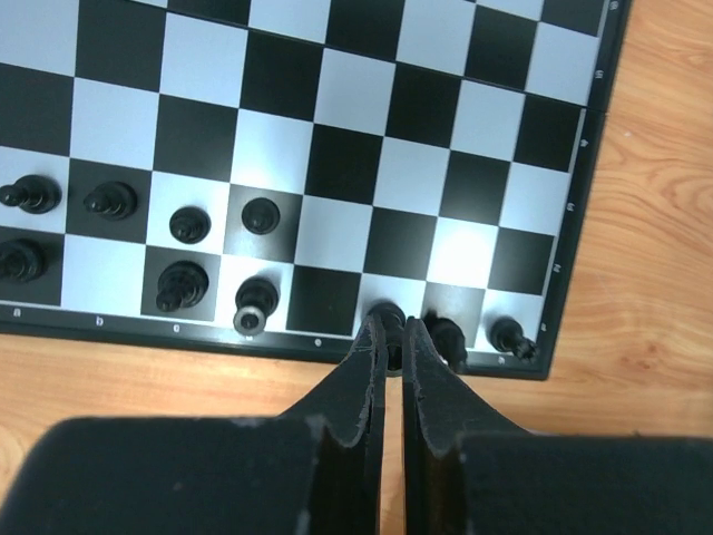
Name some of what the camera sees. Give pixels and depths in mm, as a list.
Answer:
- board (342, 167): 218 mm

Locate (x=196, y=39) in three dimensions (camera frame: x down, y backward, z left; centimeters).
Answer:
(-9.3, -20.3, 6.5)

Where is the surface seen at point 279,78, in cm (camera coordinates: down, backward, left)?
(-8.0, -20.9, 3.2)

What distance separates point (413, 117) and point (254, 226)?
8.6cm

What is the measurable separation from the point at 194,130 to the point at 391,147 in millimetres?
84

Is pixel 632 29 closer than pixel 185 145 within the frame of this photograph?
No

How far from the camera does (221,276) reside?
0.221m

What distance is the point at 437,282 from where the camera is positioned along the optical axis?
23.3 cm

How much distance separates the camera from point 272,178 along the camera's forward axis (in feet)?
0.708

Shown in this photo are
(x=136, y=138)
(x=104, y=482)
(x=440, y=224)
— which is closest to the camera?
(x=104, y=482)

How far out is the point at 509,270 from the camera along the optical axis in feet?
0.776

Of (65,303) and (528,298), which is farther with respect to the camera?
(528,298)

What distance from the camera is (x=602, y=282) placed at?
0.858 feet

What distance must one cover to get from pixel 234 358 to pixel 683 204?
261 millimetres

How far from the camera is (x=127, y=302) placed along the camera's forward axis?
0.219m

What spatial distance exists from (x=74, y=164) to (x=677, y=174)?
0.984ft

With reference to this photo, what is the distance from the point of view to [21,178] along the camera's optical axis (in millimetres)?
201

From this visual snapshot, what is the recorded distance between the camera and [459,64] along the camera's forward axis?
0.707 ft
